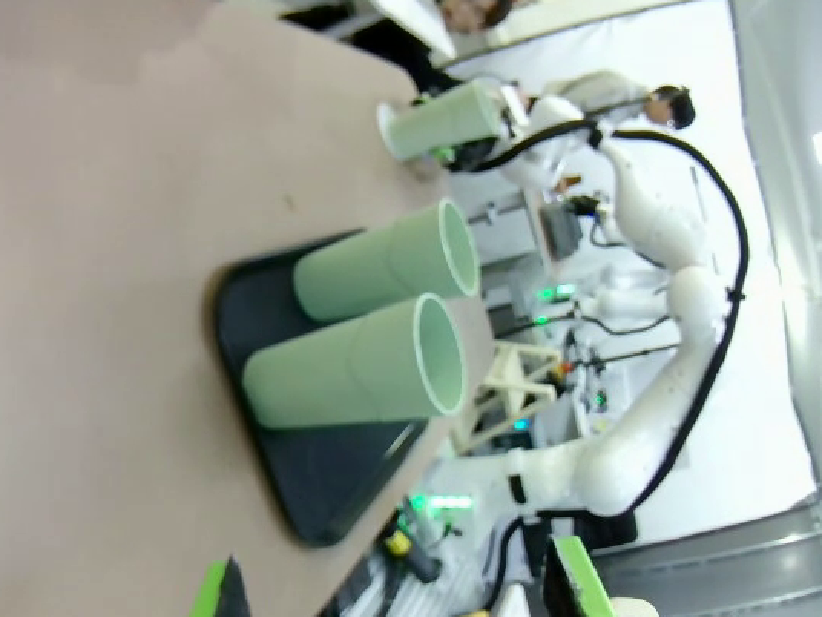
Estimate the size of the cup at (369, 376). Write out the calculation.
Physical span: about 17.0 cm
Opposite edges: (255, 416), (460, 346)
Span in pixels = sqrt((460 - 255)^2 + (416 - 346)^2) = 217 px
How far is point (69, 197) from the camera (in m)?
0.328
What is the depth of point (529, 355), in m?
2.254
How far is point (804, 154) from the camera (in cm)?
265.0
